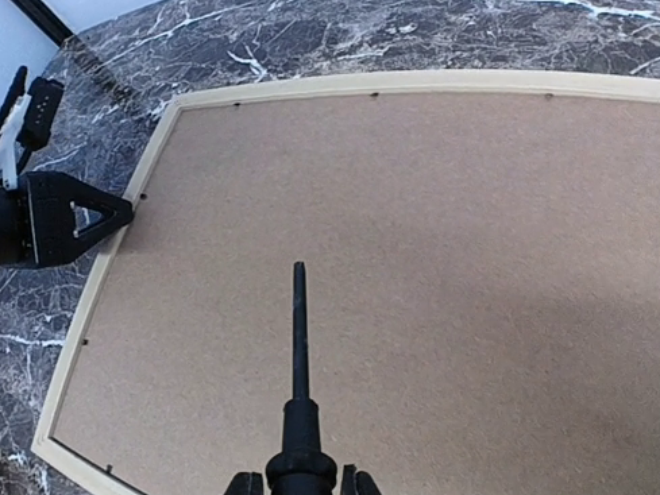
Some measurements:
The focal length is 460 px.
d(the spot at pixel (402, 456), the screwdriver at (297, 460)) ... 160 millimetres
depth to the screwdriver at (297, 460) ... 88 millimetres
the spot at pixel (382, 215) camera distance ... 297 millimetres
